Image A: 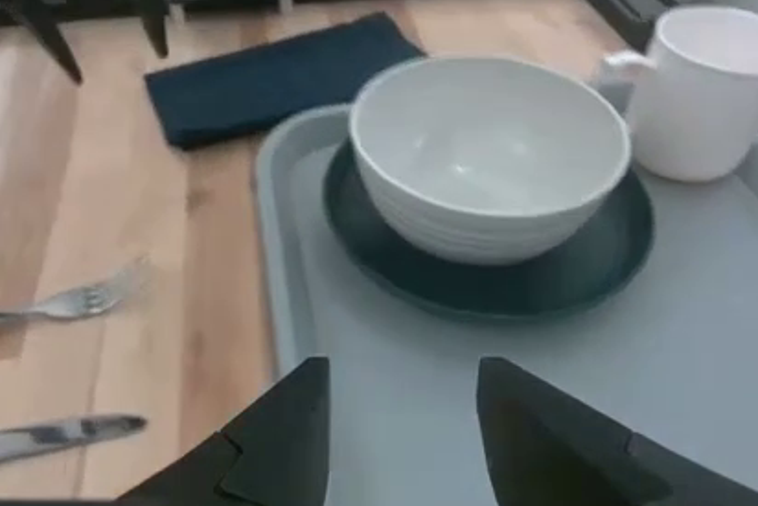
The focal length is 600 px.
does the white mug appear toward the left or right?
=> right
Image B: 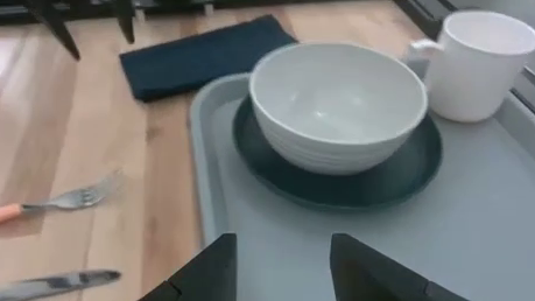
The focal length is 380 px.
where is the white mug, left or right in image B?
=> right
